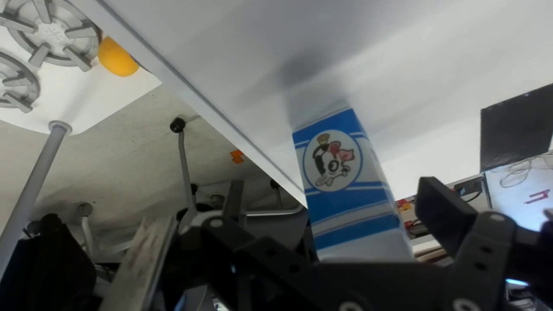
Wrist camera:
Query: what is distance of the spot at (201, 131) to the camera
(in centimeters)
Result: Close to 133.7 centimeters.
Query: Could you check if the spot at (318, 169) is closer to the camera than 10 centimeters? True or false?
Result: false
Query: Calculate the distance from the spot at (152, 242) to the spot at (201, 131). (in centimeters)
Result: About 127.4 centimeters apart.
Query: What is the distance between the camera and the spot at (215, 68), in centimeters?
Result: 15.8 centimeters or so.
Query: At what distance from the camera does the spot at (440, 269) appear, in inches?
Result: Around 3.5 inches.
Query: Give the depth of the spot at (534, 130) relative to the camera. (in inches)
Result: It's about 8.7 inches away.
